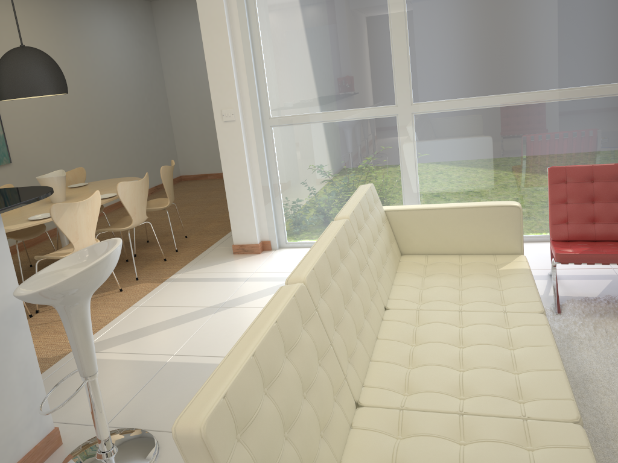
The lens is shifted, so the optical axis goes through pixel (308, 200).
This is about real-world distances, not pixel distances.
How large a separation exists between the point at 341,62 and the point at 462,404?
341cm

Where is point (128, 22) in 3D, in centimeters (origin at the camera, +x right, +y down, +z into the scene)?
(-290, -286, 860)

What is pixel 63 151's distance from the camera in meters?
7.06

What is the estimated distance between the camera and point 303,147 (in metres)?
4.94

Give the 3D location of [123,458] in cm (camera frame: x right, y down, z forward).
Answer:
(-82, 115, 237)

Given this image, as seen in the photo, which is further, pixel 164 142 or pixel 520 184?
pixel 164 142

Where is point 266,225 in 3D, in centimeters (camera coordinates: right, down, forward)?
(-41, 24, 517)

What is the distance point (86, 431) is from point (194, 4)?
7.85 m

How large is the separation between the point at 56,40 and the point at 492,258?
636cm

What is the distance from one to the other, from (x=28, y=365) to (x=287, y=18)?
343 cm

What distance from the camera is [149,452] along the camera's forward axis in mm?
2414

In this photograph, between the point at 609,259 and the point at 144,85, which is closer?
the point at 609,259

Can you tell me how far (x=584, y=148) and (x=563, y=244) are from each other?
3.87 ft

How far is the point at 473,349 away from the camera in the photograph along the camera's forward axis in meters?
2.18

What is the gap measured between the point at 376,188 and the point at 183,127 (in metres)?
5.76

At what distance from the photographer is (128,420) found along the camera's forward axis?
2.73 metres

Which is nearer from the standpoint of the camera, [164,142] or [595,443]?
[595,443]

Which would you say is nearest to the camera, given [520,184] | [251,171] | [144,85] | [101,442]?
[101,442]

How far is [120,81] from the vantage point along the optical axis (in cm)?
831

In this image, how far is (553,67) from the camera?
4.24 m

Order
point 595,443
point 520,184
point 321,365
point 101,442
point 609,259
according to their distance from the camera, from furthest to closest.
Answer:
point 520,184, point 609,259, point 101,442, point 595,443, point 321,365

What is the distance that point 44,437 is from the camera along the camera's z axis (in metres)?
2.50

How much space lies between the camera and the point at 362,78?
15.2 feet
